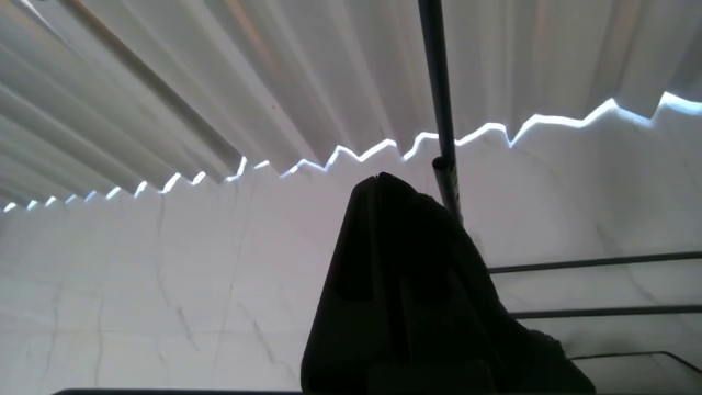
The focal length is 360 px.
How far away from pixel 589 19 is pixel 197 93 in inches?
46.42

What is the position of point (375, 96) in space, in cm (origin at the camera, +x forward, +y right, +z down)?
(120.2, 9.5, -34.6)

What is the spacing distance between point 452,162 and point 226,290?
117.3 cm

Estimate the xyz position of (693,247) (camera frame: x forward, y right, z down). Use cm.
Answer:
(97.8, 95.5, 13.3)

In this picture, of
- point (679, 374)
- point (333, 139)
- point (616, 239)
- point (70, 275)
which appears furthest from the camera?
point (70, 275)

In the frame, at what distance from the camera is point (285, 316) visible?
127.7 cm

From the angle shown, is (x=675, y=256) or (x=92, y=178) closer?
(x=675, y=256)

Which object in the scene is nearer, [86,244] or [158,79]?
[158,79]

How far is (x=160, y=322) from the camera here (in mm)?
1441

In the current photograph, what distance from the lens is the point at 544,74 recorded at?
1.095 metres

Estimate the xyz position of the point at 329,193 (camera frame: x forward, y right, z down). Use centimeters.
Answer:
(145.6, -7.2, -2.2)

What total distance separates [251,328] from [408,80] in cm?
101.8

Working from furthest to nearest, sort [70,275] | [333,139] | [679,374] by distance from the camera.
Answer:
[70,275] > [333,139] > [679,374]

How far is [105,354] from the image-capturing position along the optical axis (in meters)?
1.453

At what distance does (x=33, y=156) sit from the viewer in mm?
1645

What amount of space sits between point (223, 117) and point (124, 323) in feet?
3.179

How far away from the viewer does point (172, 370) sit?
1.319 metres

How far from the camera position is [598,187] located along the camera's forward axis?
1.136m

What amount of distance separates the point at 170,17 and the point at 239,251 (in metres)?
0.876

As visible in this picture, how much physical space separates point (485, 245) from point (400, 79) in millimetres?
599

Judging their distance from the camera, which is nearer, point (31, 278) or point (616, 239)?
point (616, 239)

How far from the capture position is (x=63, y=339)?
1.577 meters

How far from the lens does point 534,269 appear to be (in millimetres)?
1084
